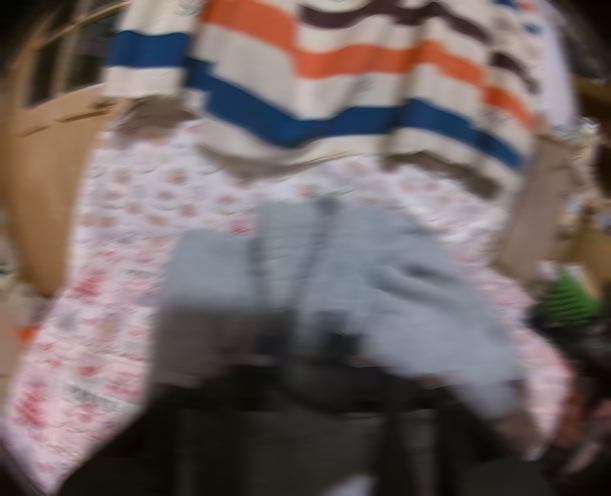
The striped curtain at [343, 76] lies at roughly 283 millimetres from the camera.
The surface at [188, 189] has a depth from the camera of 403 millimetres.
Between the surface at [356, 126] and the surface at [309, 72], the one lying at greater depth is the surface at [356, 126].
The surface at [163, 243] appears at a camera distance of 293 millimetres.
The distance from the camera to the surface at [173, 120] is 337 millimetres.
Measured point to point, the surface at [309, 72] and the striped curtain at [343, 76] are 59 millimetres apart.
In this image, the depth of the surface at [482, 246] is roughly 634 millimetres.
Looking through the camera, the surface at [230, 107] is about 293 millimetres away.
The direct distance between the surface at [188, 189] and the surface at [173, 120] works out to 142 millimetres.
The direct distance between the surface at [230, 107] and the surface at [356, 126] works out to 247 millimetres.
